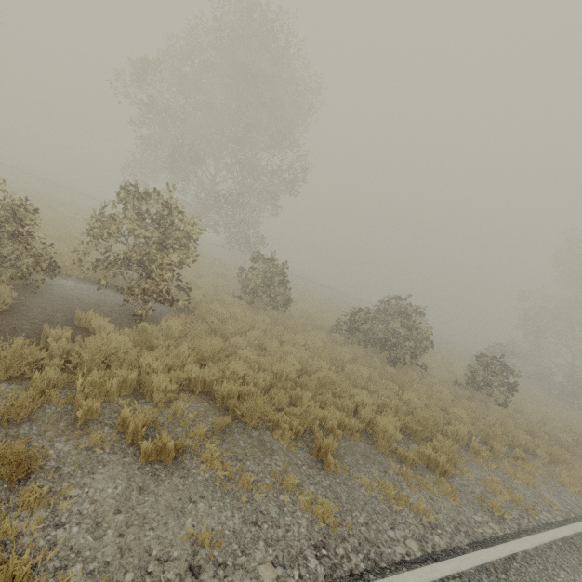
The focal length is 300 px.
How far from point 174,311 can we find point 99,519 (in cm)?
797

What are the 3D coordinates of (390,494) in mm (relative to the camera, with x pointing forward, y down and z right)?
(5013, 3419, 1682)

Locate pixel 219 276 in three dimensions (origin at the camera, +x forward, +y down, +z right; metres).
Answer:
(19.57, -0.94, -4.67)

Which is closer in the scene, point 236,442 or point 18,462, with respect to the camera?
point 18,462

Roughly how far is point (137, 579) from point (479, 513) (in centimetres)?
597

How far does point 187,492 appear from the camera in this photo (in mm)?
3665

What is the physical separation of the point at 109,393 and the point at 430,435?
8.00 meters

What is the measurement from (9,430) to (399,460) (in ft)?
21.6

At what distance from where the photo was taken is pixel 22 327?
19.7 ft

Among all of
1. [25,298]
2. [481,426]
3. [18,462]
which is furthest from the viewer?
[481,426]

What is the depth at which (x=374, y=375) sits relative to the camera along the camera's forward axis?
1048 centimetres

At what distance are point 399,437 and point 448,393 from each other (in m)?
7.49

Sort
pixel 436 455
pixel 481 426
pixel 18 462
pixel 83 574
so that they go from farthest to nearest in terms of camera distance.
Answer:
1. pixel 481 426
2. pixel 436 455
3. pixel 18 462
4. pixel 83 574

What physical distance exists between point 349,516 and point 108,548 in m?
3.07

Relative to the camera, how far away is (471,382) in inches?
576

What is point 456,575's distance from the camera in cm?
381

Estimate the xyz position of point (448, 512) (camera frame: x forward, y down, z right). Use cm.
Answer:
(528, 394, 280)

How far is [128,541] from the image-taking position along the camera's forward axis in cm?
291

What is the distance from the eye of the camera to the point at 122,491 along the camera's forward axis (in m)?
3.36

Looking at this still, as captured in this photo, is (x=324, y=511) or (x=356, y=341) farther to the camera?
(x=356, y=341)

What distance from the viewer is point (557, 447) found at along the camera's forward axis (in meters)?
10.0

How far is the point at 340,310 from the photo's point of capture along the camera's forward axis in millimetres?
26514

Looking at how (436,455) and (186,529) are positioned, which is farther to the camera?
(436,455)
